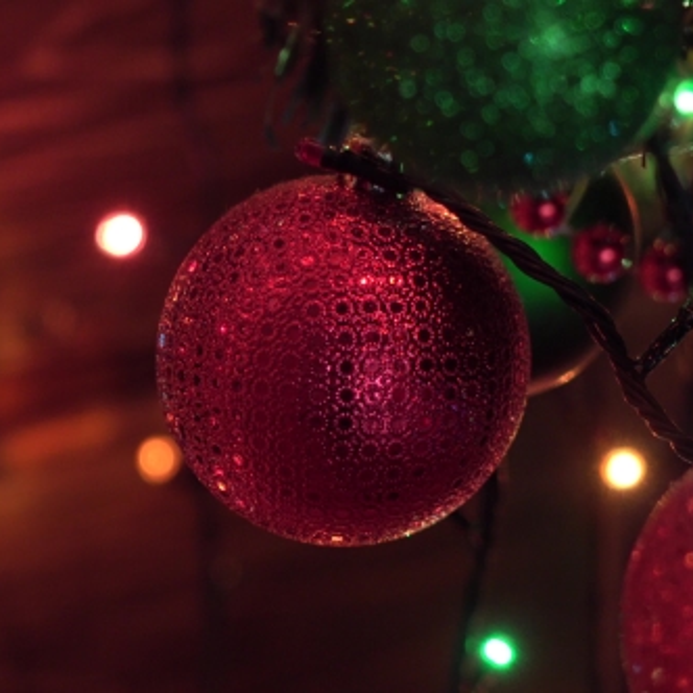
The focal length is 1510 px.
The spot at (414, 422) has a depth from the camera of 24.6 centimetres.
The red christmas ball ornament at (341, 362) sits 24.1 centimetres from the camera.
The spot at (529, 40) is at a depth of 21.9 centimetres.
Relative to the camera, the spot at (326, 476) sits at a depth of 24.6 centimetres.
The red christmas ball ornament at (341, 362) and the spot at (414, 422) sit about 1.6 centimetres from each other.
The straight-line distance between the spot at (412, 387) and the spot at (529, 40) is 6.0 centimetres.
